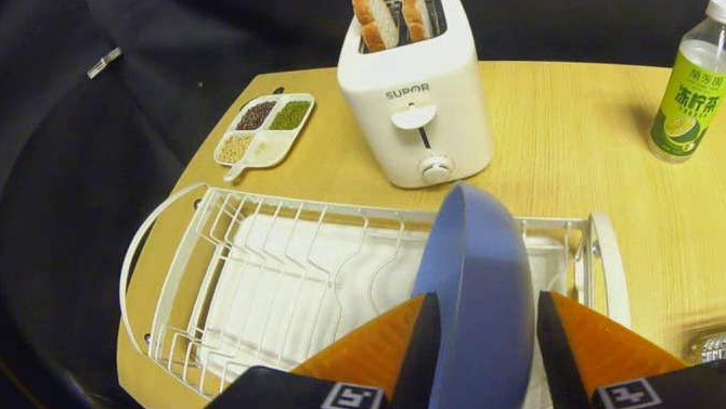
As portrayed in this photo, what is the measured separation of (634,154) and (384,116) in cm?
27.1

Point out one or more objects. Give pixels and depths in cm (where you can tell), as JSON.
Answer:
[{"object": "plate", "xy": [474, 316]}, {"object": "rack", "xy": [267, 283], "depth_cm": 37.3}]

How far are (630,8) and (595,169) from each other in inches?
13.16

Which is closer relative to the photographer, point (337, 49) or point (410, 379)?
point (410, 379)

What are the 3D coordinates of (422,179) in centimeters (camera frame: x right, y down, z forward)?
(5.9, -2.8, 35.1)

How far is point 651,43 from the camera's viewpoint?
372 mm

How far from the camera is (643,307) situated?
22.0 cm

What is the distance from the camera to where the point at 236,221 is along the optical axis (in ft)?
1.42

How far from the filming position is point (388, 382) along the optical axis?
91 millimetres

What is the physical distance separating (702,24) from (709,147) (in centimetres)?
18.7

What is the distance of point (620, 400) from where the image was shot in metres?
0.06

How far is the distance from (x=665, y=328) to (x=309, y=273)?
0.34m

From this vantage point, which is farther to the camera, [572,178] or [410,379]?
[572,178]

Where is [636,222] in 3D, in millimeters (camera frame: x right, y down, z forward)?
(247, 29, 258)

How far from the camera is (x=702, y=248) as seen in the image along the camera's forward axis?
0.21 m

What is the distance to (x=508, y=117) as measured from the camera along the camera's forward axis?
0.39m

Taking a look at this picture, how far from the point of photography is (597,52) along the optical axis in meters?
0.43

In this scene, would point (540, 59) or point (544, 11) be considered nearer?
point (544, 11)
